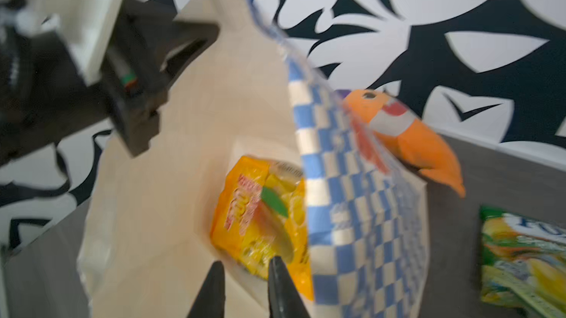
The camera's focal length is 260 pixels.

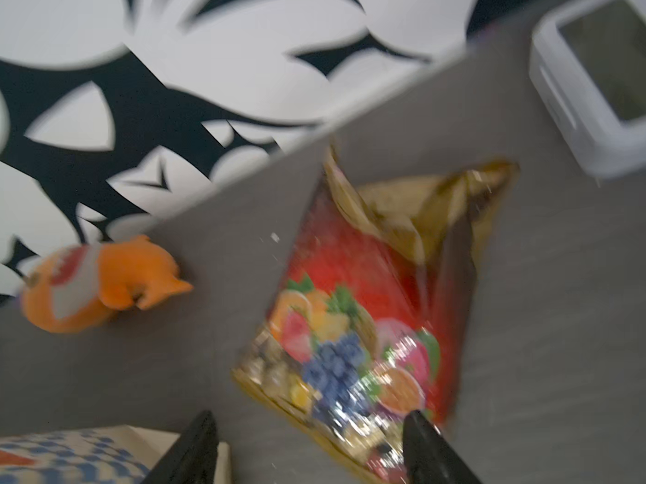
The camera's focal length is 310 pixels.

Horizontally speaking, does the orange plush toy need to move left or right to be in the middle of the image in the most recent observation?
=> right
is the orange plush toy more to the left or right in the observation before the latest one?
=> right
